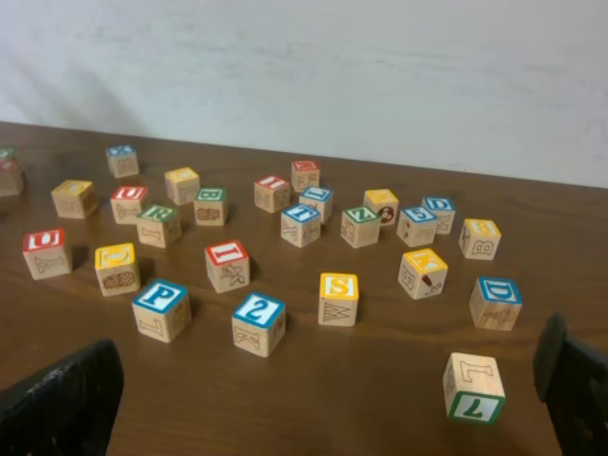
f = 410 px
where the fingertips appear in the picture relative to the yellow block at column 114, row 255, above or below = Below.
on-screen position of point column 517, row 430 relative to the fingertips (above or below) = Below.
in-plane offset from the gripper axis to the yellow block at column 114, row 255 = 0.177m to the left, 0.092m down.
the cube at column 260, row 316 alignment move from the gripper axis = 0.047m to the left, 0.108m down.
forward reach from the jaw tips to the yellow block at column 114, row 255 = 0.226m.
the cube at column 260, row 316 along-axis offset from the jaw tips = 0.166m.
